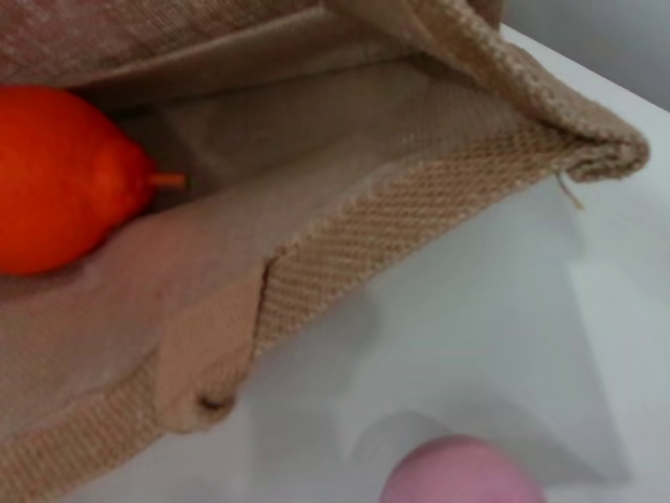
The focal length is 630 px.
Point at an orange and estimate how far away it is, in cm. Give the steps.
Pixel: (75, 177)
Edges: (77, 97), (77, 258)
Size in pixels = 258 - 97 = 161 px
Real size ≈ 6.5 cm
Distance = focal length · real size / size in pixels = 630 · 6.5 / 161 = 25.4 cm
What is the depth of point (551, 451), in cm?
22.9
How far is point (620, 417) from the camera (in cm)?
23.2
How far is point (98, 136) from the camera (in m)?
0.257
